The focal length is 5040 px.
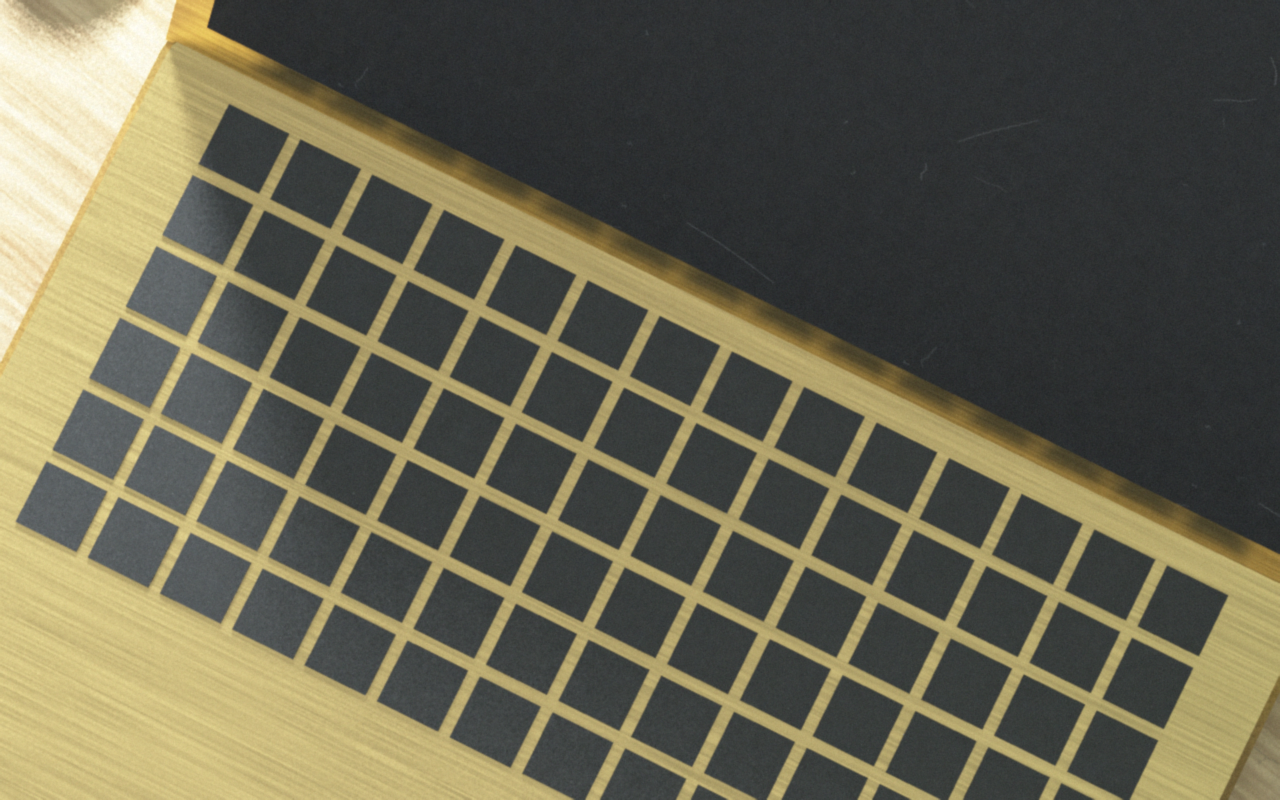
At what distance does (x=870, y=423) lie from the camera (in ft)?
3.90

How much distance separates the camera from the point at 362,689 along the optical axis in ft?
3.87

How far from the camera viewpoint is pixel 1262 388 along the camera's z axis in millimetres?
1139

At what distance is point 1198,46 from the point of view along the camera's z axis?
1.07 meters

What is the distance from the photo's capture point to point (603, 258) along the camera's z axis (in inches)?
46.91

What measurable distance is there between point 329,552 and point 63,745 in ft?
0.25

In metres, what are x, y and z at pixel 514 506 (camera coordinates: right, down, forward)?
(-0.030, 0.025, 1.185)

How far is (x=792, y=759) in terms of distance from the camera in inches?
46.39

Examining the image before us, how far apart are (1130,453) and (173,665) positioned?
0.23 m

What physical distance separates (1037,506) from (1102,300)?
6.6 centimetres

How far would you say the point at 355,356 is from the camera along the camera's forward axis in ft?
3.90

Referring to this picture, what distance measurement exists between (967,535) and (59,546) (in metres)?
0.21

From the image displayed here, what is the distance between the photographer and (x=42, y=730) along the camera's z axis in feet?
3.87

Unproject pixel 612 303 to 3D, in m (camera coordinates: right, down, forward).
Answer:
(-0.007, -0.023, 1.189)

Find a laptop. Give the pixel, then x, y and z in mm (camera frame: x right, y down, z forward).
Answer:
[657, 408], at (4, 2, 1186)
